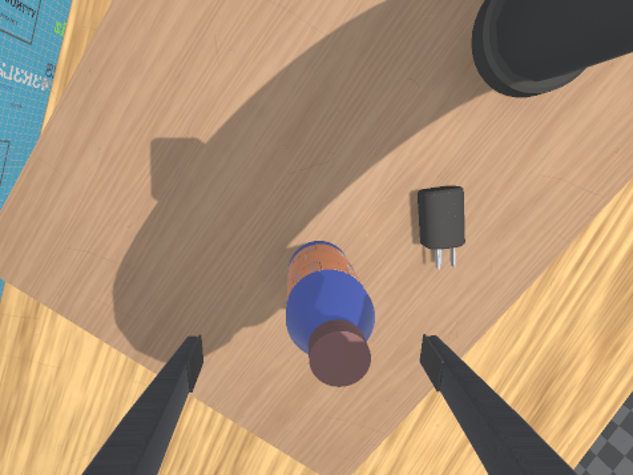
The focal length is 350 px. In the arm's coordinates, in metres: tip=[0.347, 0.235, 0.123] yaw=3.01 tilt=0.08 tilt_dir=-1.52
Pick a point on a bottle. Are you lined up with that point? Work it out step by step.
Bottle: at (329, 313)
Spot straight below the gripper: (308, 306)
Offset right in the picture ≈ 0.011 m
Offset up in the picture ≈ 0.000 m
Picture right, in the arm's axes = (cos(yaw), sin(yaw)) = (cos(3.01), sin(3.01)) = (-0.991, 0.131)
Picture up, in the arm's axes = (-sin(yaw), cos(yaw)) = (-0.131, -0.991)
Move = offset right · picture right + offset up · picture up = 0.011 · (-0.991, 0.131) + 0.000 · (-0.131, -0.991) = (-0.011, 0.001) m
New position = tip + move = (0.347, 0.235) + (-0.011, 0.001) = (0.336, 0.236) m
Distance to move = √((-0.011)² + 0.001²) = 0.011 m
Lined up (within 0.02 m)? 0.011 < 0.02, so yes
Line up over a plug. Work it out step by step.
Plug: at (442, 220)
Spot straight below the gripper: (308, 306)
Offset right in the picture ≈ 0.107 m
Offset up in the picture ≈ 0.036 m
Picture right, in the arm's axes = (cos(yaw), sin(yaw)) = (cos(3.01), sin(3.01)) = (-0.991, 0.131)
Picture up, in the arm's axes = (-sin(yaw), cos(yaw)) = (-0.131, -0.991)
Move = offset right · picture right + offset up · picture up = 0.107 · (-0.991, 0.131) + 0.036 · (-0.131, -0.991) = (-0.111, -0.022) m
New position = tip + move = (0.347, 0.235) + (-0.111, -0.022) = (0.236, 0.213) m
Distance to move = √((-0.111)² + (-0.022)²) = 0.113 m
Lined up before the move (within 0.02 m)? 0.113 ≥ 0.02, so no
